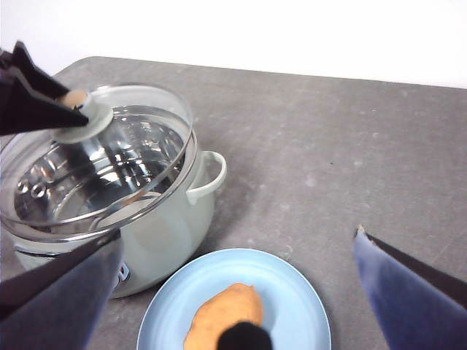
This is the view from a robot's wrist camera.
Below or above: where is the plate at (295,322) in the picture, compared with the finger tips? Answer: Below.
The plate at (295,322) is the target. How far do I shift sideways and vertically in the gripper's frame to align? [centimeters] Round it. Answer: 6 to the right / 21 down
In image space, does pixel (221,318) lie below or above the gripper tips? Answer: Below.
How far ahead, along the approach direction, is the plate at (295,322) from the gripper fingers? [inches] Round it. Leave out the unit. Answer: 6
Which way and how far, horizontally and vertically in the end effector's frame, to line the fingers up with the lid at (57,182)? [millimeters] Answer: 243 to the left / 99 down
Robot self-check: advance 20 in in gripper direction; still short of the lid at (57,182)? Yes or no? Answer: No.
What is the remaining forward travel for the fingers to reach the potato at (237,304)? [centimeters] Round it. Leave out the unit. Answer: 14
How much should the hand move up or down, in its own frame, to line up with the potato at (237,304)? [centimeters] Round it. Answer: 17 down
